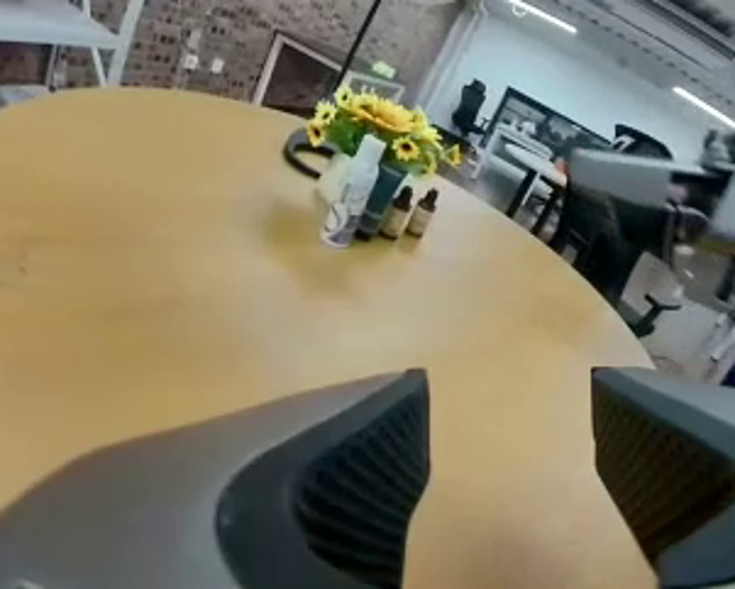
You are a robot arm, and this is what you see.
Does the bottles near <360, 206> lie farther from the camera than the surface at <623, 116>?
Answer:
No
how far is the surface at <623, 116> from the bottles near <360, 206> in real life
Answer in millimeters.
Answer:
5460 millimeters
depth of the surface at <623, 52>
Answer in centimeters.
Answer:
344.1 centimeters
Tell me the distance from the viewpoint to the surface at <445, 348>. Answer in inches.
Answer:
15.7 inches
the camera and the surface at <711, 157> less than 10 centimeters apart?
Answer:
No
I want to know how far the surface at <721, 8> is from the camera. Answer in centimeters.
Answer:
138.8 centimeters
